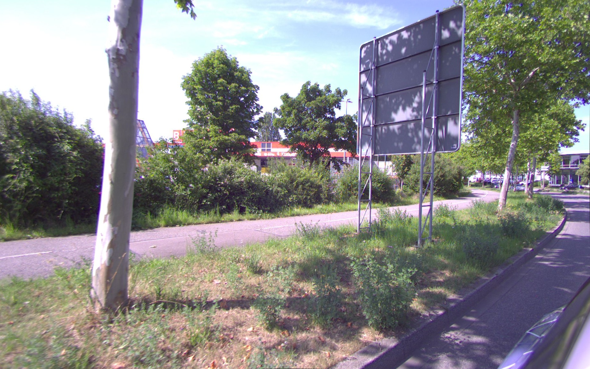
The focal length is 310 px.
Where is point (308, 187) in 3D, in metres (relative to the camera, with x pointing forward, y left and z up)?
(14.96, -0.88, -0.31)

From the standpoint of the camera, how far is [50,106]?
27.1 ft

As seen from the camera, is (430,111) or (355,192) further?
(355,192)

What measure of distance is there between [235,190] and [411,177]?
21374 millimetres

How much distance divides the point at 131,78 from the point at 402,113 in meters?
6.65

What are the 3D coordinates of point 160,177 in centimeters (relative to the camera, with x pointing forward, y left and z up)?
(1127, 481, 12)

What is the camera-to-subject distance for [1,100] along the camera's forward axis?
7566 millimetres

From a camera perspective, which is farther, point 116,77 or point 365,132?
point 365,132

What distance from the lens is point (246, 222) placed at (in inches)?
408

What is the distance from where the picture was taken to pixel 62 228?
307 inches

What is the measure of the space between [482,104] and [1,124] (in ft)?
66.0

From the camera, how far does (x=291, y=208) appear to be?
13.3 m

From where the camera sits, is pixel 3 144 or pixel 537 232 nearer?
pixel 3 144

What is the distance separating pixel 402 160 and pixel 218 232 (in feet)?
94.9

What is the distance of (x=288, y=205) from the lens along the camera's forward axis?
544 inches

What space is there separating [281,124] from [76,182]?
16.5 m

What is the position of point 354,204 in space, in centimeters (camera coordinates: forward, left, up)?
(1655, -343, -121)

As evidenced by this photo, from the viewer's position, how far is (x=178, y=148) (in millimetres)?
11358

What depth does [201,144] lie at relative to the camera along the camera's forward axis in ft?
64.8

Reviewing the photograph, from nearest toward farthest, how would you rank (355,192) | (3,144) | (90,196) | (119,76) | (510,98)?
(119,76) → (3,144) → (90,196) → (510,98) → (355,192)

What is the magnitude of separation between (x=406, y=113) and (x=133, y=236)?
7349mm

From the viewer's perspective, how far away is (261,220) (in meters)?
10.9

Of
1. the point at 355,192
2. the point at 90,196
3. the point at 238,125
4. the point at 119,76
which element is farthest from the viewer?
the point at 238,125
